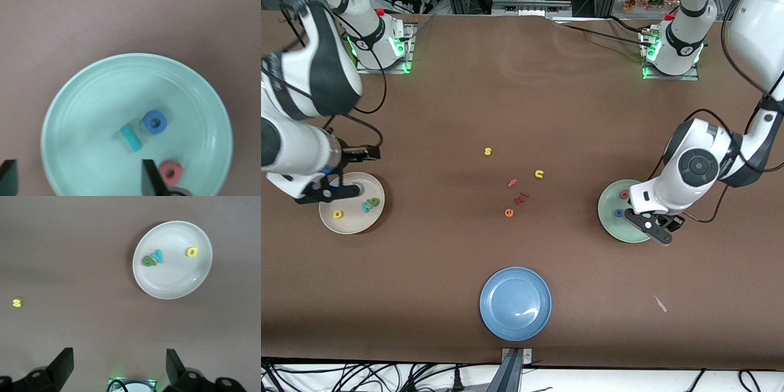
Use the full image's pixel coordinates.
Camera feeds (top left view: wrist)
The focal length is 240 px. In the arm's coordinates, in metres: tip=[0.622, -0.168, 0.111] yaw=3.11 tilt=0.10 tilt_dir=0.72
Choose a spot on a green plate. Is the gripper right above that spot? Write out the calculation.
Green plate: pixel (81, 130)
Spot straight below the gripper: (92, 116)
Error right in the picture ≈ -0.013 m
Error up in the picture ≈ -0.016 m
Picture right, in the arm's axes = (cos(yaw), sin(yaw)) = (cos(3.11), sin(3.11)) = (-1.000, 0.032)
Picture up, in the arm's axes = (-sin(yaw), cos(yaw)) = (-0.032, -1.000)
Move = error right · picture right + error up · picture up = -0.013 · (-1.000, 0.032) + (-0.016) · (-0.032, -1.000) = (0.014, 0.016) m
New position = tip + move = (0.622, -0.168) + (0.014, 0.016) = (0.636, -0.152) m
Distance to move = √(0.014² + 0.016²) = 0.021 m
Lined up (within 0.02 m)? 0.021 ≥ 0.02, so no
